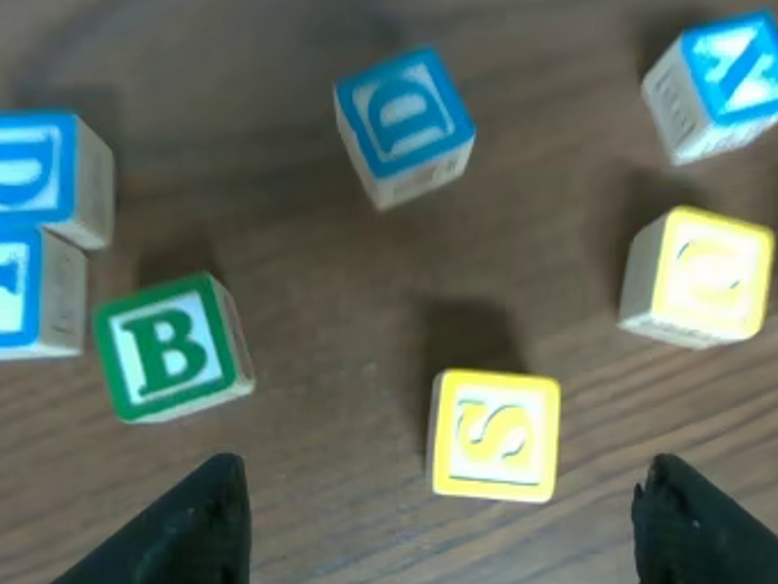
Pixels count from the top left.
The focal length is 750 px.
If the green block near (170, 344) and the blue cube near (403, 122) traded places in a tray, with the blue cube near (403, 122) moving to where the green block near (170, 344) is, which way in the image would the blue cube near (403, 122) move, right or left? left
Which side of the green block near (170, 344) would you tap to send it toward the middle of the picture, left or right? left
